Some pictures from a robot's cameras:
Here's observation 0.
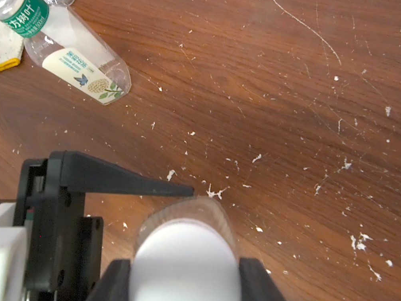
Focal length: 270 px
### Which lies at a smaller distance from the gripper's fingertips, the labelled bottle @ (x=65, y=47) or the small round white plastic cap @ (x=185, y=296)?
the small round white plastic cap

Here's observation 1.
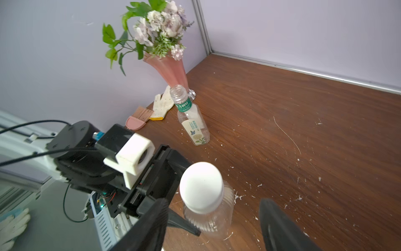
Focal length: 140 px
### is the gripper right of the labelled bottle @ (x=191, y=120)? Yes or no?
yes

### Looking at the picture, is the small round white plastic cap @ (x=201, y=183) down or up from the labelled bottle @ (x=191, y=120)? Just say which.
down

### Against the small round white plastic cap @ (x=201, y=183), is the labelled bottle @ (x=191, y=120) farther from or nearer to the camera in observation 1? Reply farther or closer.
farther

